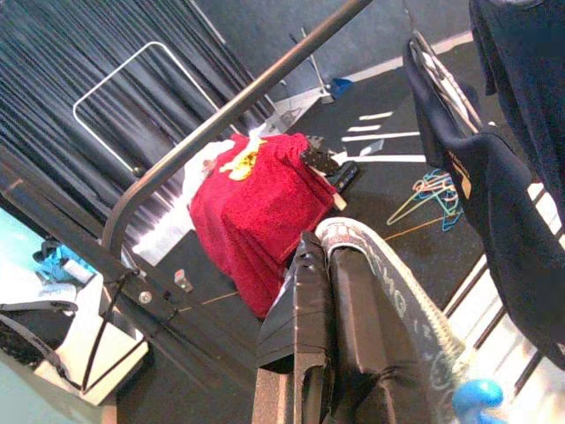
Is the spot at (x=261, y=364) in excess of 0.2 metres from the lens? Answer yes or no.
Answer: no
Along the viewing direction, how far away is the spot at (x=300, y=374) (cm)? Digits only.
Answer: 5.8
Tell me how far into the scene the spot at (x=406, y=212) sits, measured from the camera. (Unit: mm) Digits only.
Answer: 1372
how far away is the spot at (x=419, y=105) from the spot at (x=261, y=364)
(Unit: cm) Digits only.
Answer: 57.2
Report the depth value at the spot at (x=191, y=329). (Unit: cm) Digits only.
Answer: 32.9
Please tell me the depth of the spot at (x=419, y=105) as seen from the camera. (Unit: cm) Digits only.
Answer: 56.1
